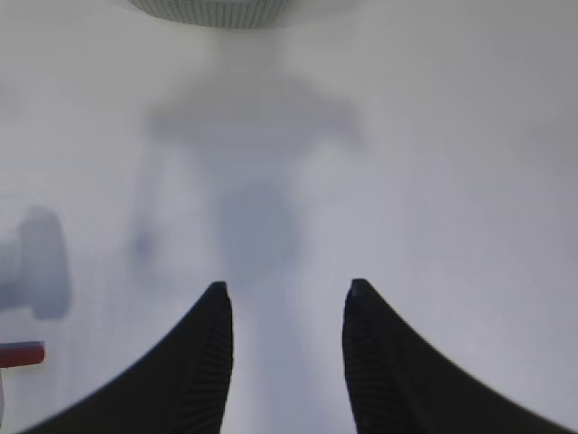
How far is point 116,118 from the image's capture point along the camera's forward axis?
0.36 meters

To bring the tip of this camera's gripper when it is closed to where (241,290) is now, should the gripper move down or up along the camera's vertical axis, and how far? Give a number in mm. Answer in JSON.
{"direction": "down", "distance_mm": 49}

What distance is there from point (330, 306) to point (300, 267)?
4.3 cm

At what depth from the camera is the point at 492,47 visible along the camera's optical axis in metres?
0.41

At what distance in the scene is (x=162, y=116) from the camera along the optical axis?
367 mm

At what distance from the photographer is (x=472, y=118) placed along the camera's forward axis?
0.41 meters

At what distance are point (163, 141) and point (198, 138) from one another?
2.8cm

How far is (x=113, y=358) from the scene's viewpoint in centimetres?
34.9

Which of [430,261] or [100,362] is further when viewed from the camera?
[430,261]

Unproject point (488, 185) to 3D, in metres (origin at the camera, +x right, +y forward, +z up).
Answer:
(0.179, 0.405, 0.013)

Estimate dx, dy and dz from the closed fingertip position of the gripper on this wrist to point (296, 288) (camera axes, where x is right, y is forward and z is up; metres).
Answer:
(0.006, 0.252, -0.049)

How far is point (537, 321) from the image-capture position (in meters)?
0.40

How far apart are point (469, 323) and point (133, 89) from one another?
0.35m

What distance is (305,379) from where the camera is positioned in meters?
0.37

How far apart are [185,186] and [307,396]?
20.1cm

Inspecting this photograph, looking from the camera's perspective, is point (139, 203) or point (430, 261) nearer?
point (139, 203)

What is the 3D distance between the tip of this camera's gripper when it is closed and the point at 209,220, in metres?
0.25

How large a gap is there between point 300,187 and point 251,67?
0.11m

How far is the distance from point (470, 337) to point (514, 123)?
7.82 inches

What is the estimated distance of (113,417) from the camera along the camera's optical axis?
6.3 centimetres

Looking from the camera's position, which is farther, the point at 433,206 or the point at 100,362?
the point at 433,206

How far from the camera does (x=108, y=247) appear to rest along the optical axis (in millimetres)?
354

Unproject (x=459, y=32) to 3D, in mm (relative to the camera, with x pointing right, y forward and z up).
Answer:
(154, 409, 154)

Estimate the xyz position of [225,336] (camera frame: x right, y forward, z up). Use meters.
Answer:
(-0.015, 0.104, -0.032)

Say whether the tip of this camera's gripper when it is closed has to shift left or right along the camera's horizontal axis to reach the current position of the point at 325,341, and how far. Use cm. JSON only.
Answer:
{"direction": "right", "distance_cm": 3.0}
